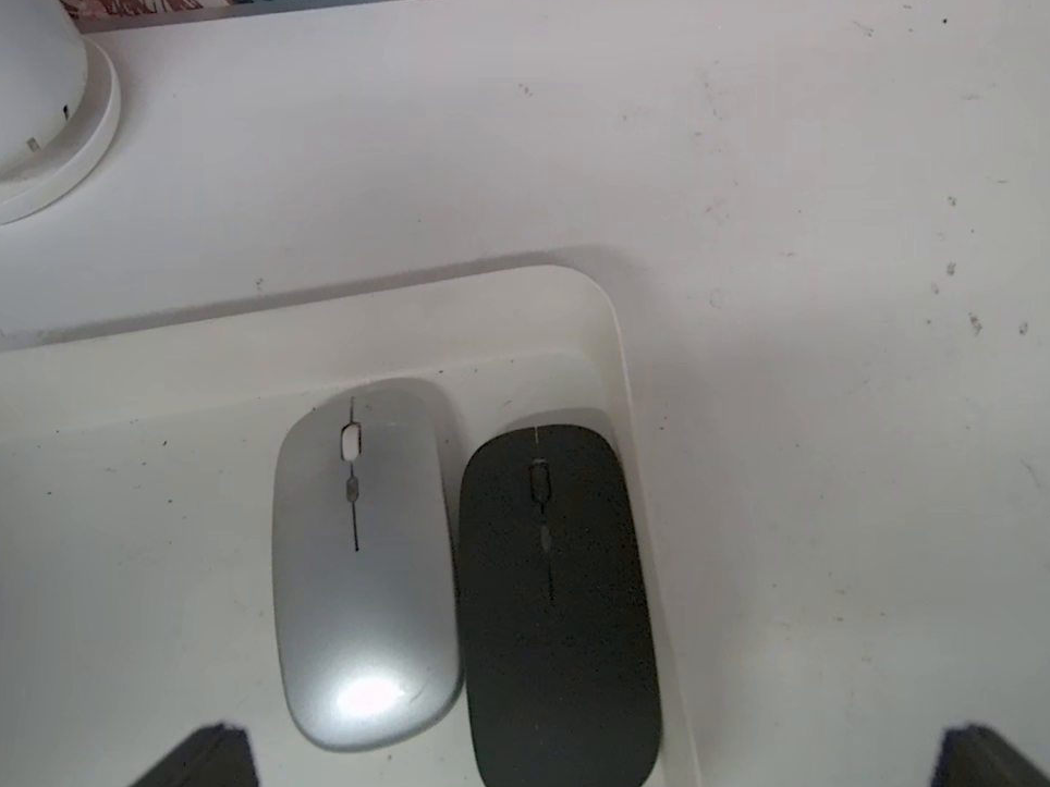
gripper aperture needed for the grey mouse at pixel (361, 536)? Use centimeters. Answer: 5.7
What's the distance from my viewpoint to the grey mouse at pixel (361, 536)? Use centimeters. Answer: 23.4
